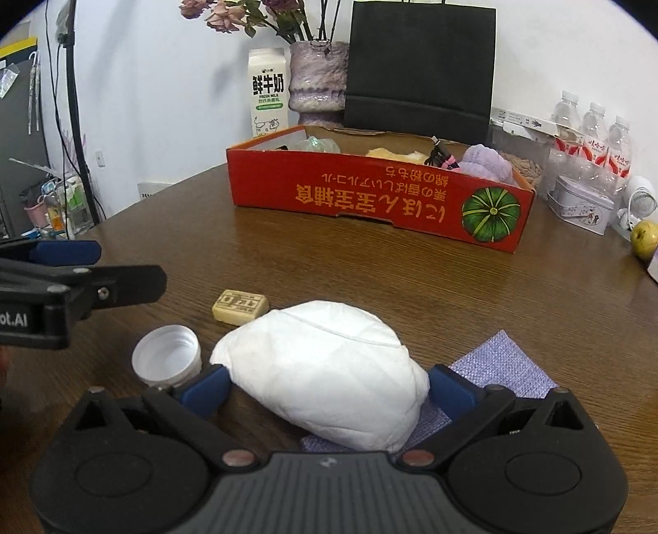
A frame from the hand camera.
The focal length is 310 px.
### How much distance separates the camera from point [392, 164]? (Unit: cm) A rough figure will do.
26 cm

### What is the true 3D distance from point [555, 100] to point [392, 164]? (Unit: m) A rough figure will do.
0.45 m

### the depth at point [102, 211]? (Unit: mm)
1314 mm

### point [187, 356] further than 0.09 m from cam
yes

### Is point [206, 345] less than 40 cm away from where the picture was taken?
yes

